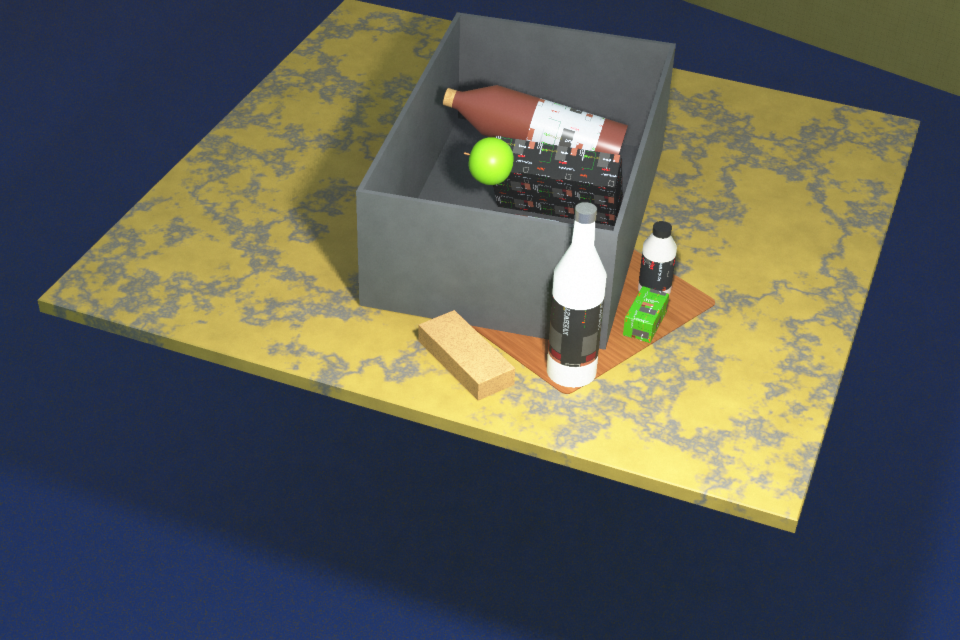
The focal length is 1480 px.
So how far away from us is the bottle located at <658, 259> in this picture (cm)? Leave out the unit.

235

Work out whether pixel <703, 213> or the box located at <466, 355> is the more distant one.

pixel <703, 213>

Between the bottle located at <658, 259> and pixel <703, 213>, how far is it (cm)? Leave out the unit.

29

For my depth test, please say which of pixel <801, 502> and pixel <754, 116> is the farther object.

pixel <754, 116>

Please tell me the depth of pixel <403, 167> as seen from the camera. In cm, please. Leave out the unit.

245

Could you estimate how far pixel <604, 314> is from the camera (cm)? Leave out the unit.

225

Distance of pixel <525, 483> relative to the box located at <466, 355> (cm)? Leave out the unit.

106

